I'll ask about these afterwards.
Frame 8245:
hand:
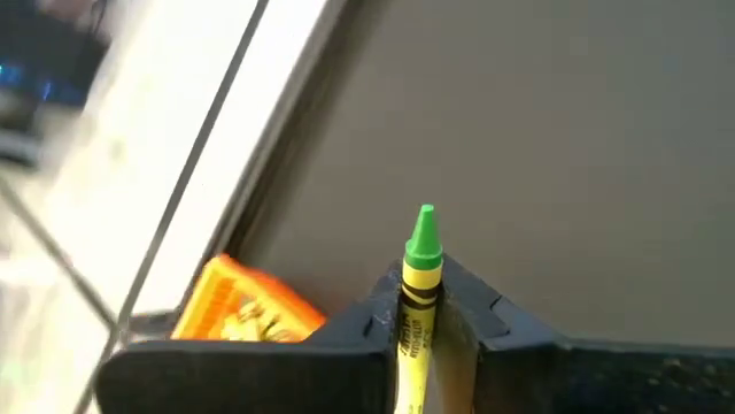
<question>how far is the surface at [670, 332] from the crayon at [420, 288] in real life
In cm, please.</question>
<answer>16.7</answer>
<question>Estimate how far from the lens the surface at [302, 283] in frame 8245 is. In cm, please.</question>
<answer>27.7</answer>
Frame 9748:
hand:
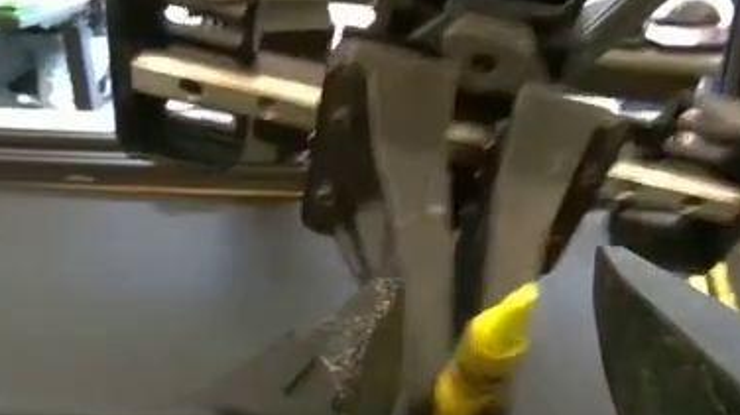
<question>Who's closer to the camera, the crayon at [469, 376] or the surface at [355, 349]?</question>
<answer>surface at [355, 349]</answer>
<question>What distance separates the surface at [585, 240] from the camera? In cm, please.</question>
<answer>41.4</answer>
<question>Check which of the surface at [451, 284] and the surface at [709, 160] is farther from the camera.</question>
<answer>surface at [709, 160]</answer>
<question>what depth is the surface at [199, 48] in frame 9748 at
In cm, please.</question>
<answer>17.0</answer>
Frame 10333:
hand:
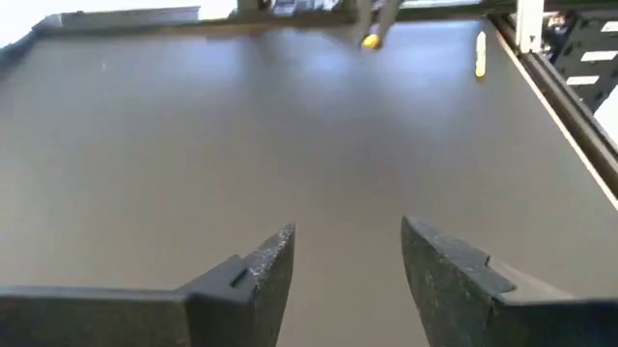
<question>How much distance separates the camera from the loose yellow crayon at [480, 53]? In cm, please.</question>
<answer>37.3</answer>
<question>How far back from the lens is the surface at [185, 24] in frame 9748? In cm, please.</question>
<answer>16.8</answer>
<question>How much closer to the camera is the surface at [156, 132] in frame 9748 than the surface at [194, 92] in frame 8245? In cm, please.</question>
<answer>138.5</answer>
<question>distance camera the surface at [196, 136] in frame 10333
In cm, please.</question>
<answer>32.4</answer>
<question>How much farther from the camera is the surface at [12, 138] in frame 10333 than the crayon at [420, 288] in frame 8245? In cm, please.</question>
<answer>25.6</answer>
